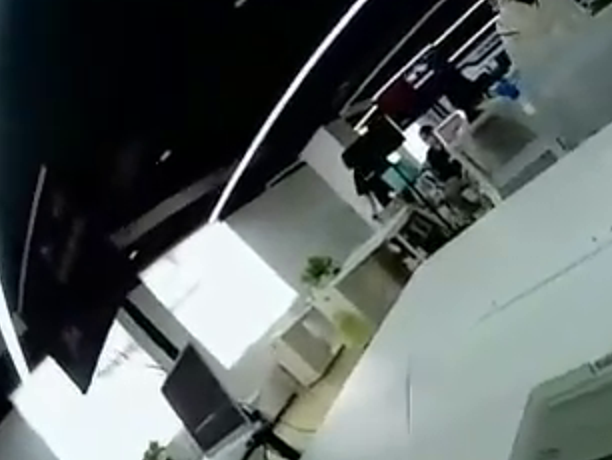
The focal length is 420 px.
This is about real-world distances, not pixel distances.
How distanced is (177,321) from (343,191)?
310.4 cm

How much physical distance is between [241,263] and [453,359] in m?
5.332

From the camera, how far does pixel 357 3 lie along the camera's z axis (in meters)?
3.501

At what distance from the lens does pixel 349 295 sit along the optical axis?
14.235 feet

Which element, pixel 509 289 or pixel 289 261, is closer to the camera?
pixel 509 289

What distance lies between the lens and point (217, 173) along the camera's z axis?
16.737 ft

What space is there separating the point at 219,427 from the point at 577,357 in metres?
0.868

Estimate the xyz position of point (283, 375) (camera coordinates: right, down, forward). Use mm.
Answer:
(-333, 1784, 5079)

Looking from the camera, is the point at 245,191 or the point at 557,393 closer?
the point at 557,393

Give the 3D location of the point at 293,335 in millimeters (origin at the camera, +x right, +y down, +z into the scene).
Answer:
(-172, 1223, 4894)

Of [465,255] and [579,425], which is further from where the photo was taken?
[465,255]

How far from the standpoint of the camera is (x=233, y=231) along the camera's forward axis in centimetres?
599.1

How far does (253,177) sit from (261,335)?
7.318 feet

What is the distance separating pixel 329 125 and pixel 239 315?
3089 millimetres

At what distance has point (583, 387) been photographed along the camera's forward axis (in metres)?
0.280

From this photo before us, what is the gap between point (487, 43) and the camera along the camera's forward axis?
5.121 meters

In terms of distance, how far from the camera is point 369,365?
37.71 inches

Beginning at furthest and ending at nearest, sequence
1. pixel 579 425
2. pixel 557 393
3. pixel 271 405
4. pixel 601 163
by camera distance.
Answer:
pixel 271 405
pixel 601 163
pixel 557 393
pixel 579 425

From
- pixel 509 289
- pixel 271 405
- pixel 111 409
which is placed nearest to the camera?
pixel 509 289

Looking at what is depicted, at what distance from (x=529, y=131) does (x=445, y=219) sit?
254.8cm

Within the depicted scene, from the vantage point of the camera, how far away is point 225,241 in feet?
19.436

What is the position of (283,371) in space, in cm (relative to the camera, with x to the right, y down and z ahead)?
(-33.1, 174.0, 510.6)

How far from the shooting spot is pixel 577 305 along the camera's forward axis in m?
0.422
